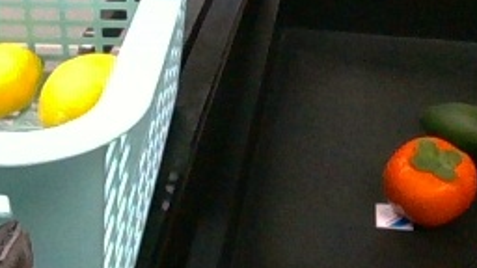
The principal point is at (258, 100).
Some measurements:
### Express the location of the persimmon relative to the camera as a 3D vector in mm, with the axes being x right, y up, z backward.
(154, -75, -678)

